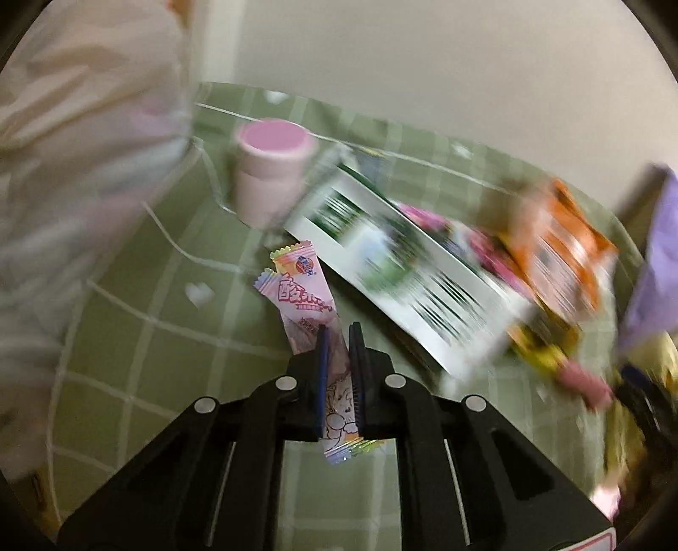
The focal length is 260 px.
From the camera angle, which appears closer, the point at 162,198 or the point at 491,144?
the point at 162,198

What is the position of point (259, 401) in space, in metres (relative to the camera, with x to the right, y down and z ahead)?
(-0.023, 0.038, 0.068)

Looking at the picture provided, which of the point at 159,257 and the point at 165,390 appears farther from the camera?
the point at 159,257

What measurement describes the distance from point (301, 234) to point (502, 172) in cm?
23.1

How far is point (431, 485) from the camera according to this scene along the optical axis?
0.126 ft

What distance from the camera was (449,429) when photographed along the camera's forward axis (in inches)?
2.43

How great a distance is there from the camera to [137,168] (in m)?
0.09

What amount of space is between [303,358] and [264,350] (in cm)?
5.4

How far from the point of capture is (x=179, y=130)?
4.12 inches

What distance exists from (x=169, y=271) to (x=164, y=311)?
27 millimetres

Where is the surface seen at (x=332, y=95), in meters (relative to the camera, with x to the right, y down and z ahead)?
(-0.004, -0.168, 0.205)

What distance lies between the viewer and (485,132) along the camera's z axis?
0.21m

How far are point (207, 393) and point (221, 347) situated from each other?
2.8 cm

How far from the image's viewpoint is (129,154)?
0.259 ft

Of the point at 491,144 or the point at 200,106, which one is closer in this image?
the point at 200,106

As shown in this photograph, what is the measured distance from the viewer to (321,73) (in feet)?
0.61

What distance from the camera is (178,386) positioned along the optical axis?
113 millimetres

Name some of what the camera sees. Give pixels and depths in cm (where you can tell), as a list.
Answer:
- green checked tablecloth (161, 321): 12.8 cm
- long pink snack wrapper (303, 292)
- pink cup (271, 169): 14.9 cm
- orange bag (559, 237): 20.1 cm
